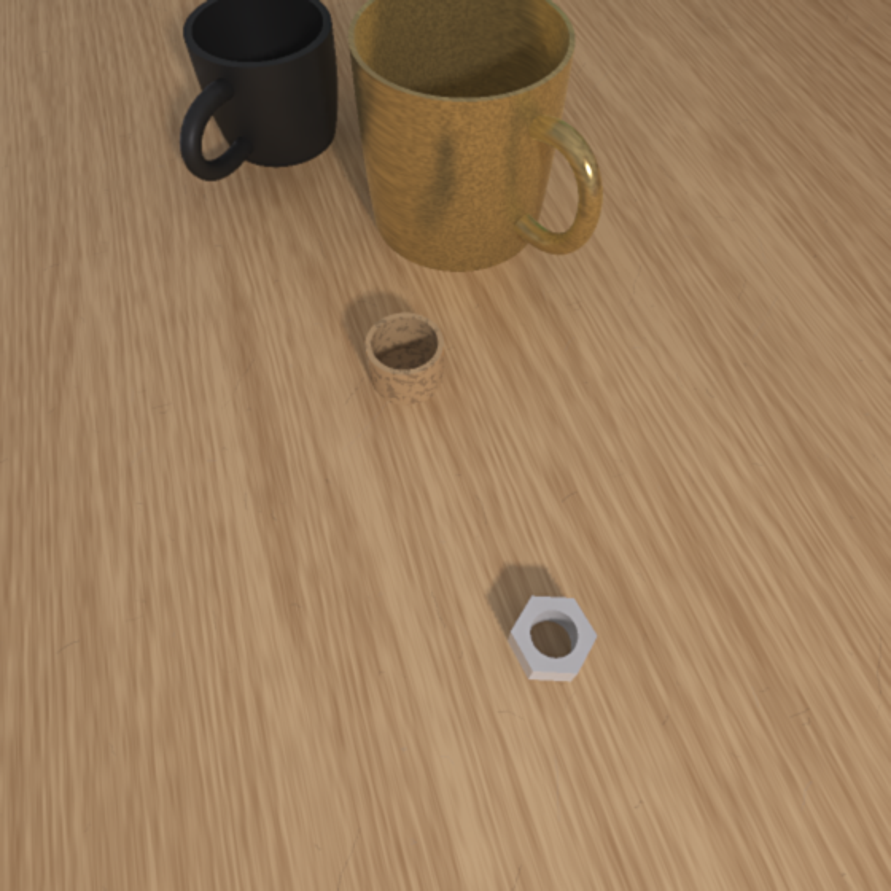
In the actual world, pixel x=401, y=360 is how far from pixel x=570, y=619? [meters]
0.136
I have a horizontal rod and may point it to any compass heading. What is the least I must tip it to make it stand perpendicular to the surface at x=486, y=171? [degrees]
1
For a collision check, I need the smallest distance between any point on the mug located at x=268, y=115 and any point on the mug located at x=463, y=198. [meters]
0.036
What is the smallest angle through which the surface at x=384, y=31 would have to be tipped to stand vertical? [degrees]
1
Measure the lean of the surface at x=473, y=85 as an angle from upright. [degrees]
2
